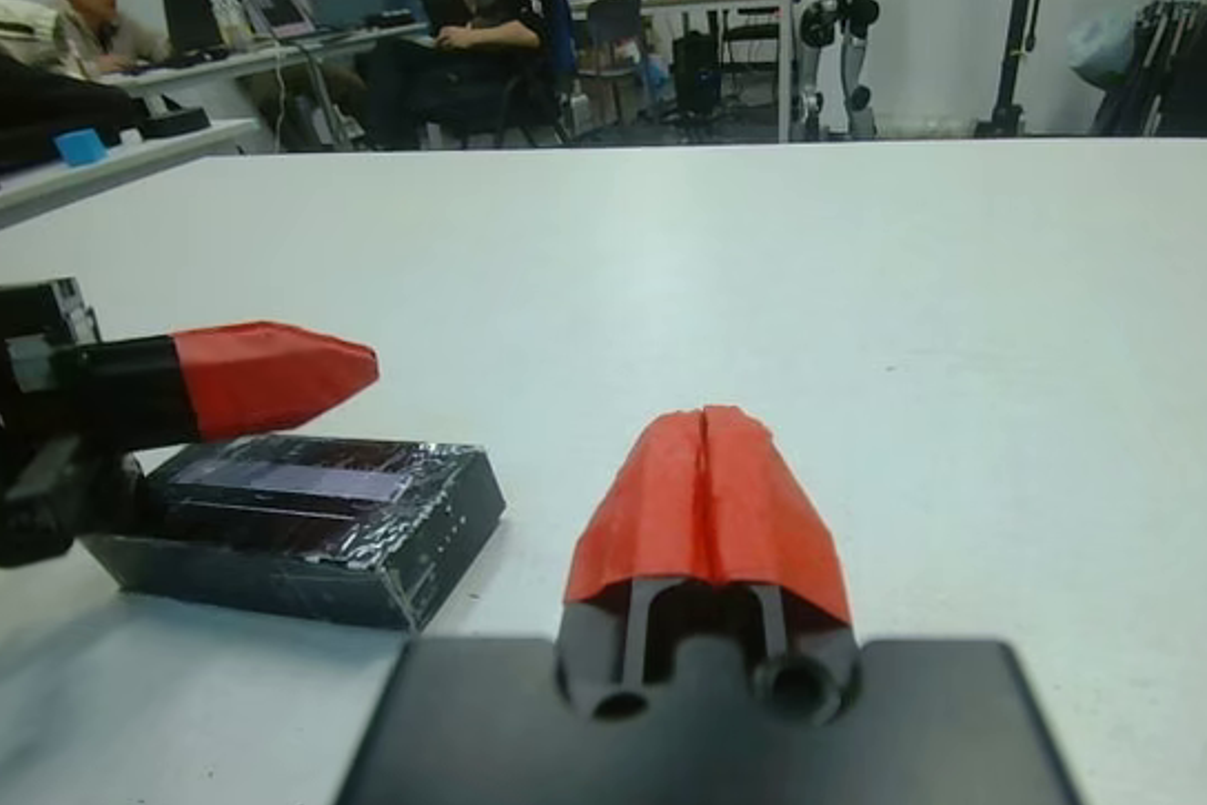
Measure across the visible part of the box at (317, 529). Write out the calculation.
True size ≈ 10.3 cm
Endpoints: (133, 517), (487, 541)
Apparent size = √((487 − 133)² + (541 − 517)²) = 355 px
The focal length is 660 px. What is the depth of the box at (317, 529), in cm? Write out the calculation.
Depth = focal length × true size / apparent size = 660 × 10.3 / 355 = 19.1 cm
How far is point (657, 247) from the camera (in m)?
0.433
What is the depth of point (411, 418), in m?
0.279
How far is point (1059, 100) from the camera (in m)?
2.813
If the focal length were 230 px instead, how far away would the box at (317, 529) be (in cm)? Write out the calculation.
Depth = focal length × true size / apparent size = 230 × 10.3 / 355 = 6.7 cm
